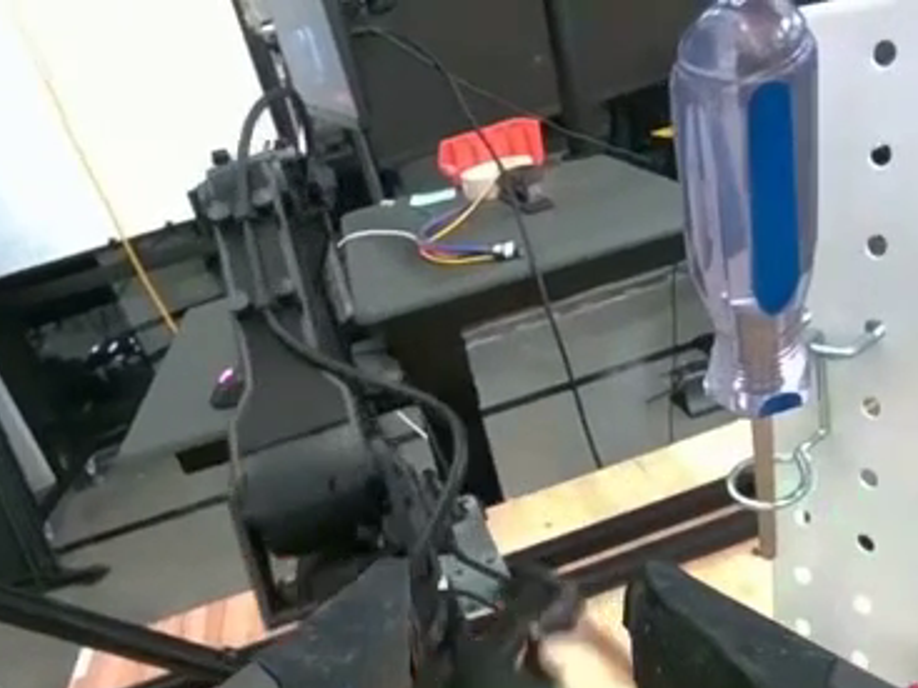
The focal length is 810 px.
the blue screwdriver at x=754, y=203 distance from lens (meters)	0.167
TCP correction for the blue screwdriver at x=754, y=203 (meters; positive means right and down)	+0.052, -0.045
